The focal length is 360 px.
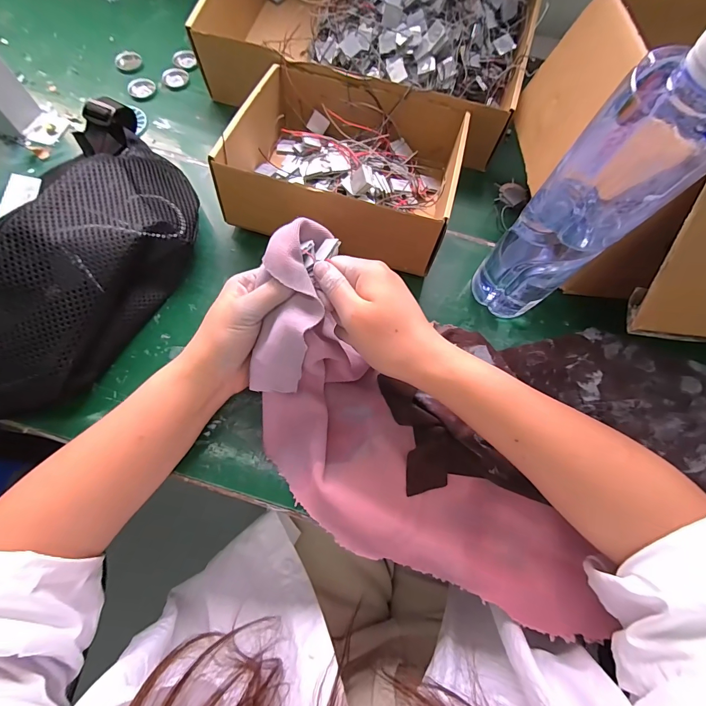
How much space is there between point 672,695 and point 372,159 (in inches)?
17.28

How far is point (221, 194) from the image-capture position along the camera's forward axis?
0.33 m

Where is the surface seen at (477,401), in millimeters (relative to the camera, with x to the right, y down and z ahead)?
(77, 30, 223)

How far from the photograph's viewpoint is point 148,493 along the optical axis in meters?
0.27

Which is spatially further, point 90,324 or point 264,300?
point 90,324

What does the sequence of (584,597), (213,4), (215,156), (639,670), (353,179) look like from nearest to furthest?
(639,670)
(584,597)
(215,156)
(353,179)
(213,4)

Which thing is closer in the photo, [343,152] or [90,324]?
[90,324]

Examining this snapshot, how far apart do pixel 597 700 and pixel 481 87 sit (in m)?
0.56

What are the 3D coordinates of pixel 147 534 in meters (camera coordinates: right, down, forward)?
(-0.302, 0.267, 0.531)

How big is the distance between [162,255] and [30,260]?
0.09 meters

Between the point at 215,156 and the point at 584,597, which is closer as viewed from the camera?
the point at 584,597

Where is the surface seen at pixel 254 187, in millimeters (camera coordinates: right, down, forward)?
(-85, -143, 313)

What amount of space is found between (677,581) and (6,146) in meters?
0.67

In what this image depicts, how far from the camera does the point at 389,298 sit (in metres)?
0.23

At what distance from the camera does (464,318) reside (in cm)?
35.1

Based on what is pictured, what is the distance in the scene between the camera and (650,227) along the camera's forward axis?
0.29 meters

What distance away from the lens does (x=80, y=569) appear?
0.23 m

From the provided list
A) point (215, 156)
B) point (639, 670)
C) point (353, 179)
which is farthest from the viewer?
point (353, 179)

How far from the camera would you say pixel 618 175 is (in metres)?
0.25

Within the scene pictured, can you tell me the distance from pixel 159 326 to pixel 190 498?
373mm

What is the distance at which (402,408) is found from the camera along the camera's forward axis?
309 mm

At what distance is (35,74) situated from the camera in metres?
0.45

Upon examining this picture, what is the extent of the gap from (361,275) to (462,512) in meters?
0.20
